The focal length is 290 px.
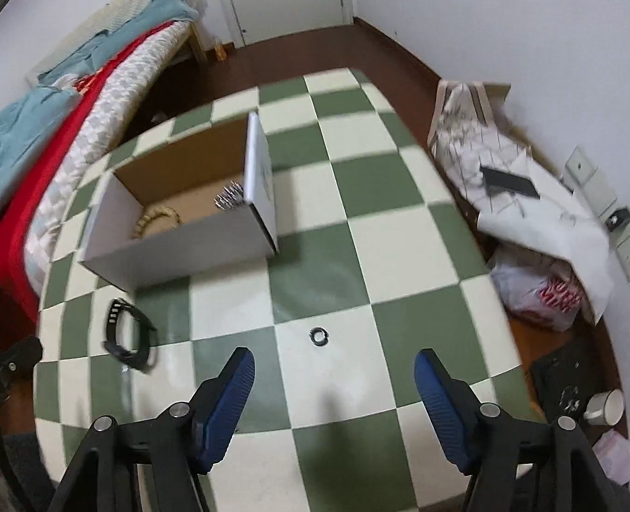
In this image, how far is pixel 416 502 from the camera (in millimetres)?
133

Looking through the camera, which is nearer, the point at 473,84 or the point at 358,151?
the point at 358,151

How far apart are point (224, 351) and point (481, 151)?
702 mm

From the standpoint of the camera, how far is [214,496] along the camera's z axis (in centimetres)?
15.2

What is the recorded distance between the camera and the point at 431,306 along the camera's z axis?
0.20m

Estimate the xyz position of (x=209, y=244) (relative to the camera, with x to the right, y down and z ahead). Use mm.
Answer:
(-83, -10, 213)

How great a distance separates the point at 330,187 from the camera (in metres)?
0.27

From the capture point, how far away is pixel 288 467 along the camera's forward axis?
0.16m

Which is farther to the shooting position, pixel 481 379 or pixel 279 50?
pixel 279 50

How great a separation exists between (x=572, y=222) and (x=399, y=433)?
58.7cm

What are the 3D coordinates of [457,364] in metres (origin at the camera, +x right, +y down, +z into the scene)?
(0.103, 0.078, 0.178)

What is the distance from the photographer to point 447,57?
0.89m

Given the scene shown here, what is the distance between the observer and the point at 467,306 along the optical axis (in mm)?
197

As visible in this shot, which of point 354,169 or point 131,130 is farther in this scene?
point 131,130

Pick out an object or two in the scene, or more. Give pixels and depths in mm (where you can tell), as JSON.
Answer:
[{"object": "box", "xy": [174, 252], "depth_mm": 212}, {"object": "phone", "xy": [506, 181], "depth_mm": 530}, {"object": "cup", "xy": [605, 405]}, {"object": "small dark ring", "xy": [319, 336]}, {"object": "plastic bag", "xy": [548, 293], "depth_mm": 442}]

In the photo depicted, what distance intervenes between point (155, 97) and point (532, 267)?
223.8cm

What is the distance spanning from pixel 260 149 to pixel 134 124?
176.0 cm

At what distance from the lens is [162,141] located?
15.03 inches
